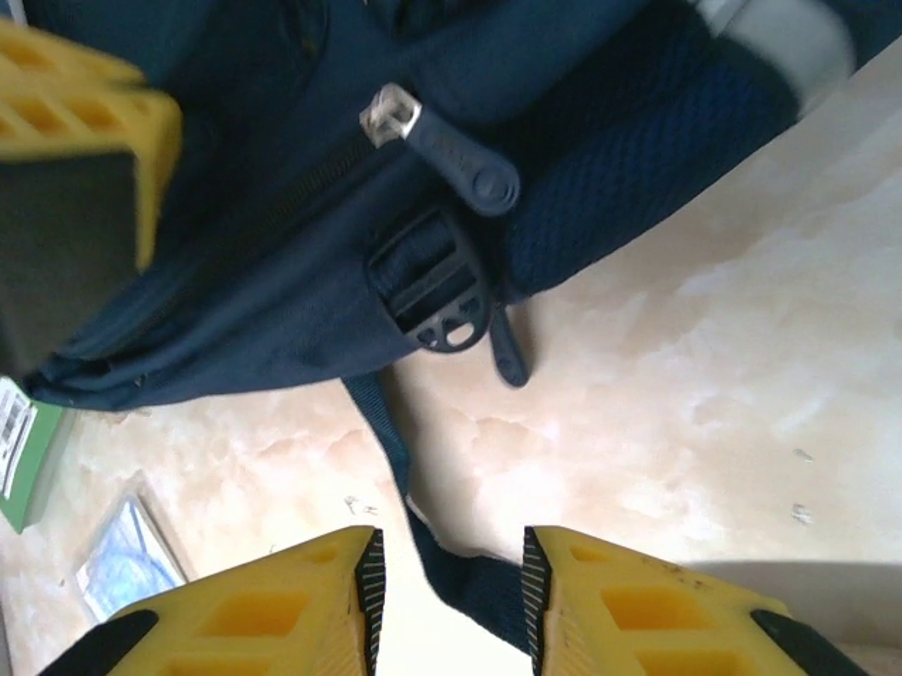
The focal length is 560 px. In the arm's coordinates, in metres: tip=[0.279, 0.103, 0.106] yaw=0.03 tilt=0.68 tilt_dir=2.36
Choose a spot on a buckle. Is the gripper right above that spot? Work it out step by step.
Buckle: pixel (437, 297)
Going straight down, the gripper lands at: (599, 457)
Offset right in the picture ≈ -0.029 m
Offset up in the picture ≈ 0.049 m
Picture right, in the arm's axes = (cos(yaw), sin(yaw)) = (cos(0.03), sin(0.03)) = (1.000, 0.030)
Picture up, in the arm's axes = (-sin(yaw), cos(yaw)) = (-0.030, 1.000)
Move = offset right × picture right + offset up × picture up = -0.029 × (1.000, 0.030) + 0.049 × (-0.030, 1.000) = (-0.030, 0.048) m
Goal = tip + move = (0.279, 0.103) + (-0.030, 0.048) = (0.249, 0.151) m
Distance to move = √((-0.030)² + 0.048²) = 0.057 m
Lined up (within 0.02 m)? 0.057 ≥ 0.02, so no
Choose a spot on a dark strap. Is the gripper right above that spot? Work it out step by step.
Dark strap: pixel (486, 589)
Going straight down, the gripper lands at: (599, 457)
Offset right in the picture ≈ -0.035 m
Offset up in the picture ≈ -0.046 m
Picture right, in the arm's axes = (cos(yaw), sin(yaw)) = (cos(0.03), sin(0.03)) = (1.000, 0.030)
Picture up, in the arm's axes = (-sin(yaw), cos(yaw)) = (-0.030, 1.000)
Move = offset right × picture right + offset up × picture up = -0.035 × (1.000, 0.030) + (-0.046) × (-0.030, 1.000) = (-0.034, -0.047) m
Goal = tip + move = (0.279, 0.103) + (-0.034, -0.047) = (0.245, 0.056) m
Distance to move = √((-0.034)² + (-0.047)²) = 0.058 m
Lined up (within 0.02 m)? 0.058 ≥ 0.02, so no
